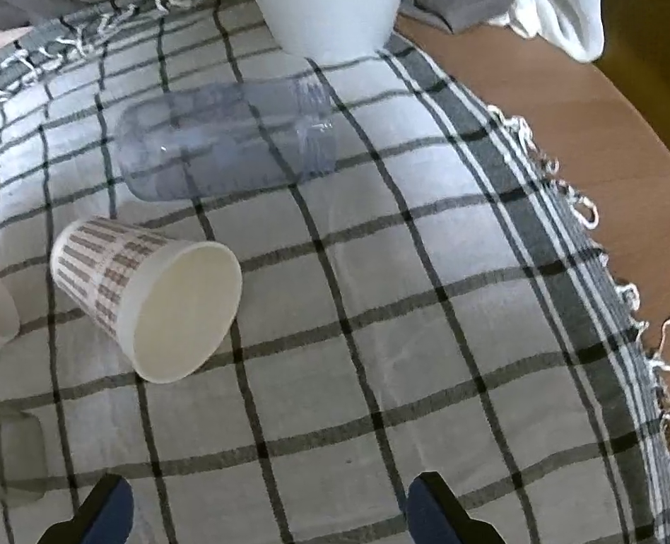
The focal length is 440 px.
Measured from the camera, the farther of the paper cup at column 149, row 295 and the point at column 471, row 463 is the point at column 471, row 463.
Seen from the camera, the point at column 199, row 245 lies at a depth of 18.6 cm.
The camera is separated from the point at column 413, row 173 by 27.9 cm.
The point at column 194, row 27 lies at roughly 38.5 cm from the camera.
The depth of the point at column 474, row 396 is 21.1 cm.
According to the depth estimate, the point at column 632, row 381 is 21.0 cm from the camera.
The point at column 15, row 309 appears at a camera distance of 24.0 cm.
